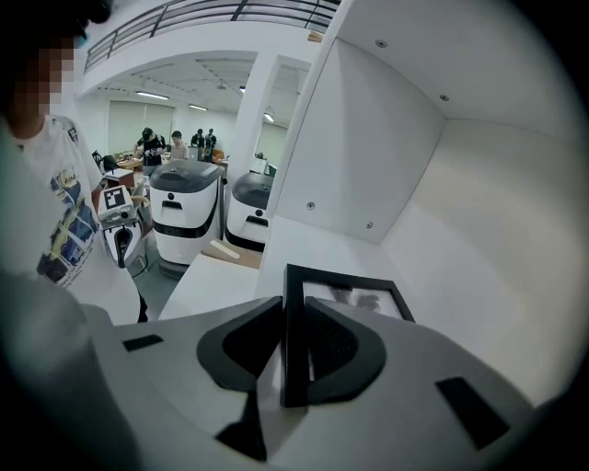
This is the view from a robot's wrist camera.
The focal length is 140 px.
Q1. Say the depth of the shelf seen at (317,242).
A1. ~8.6 inches

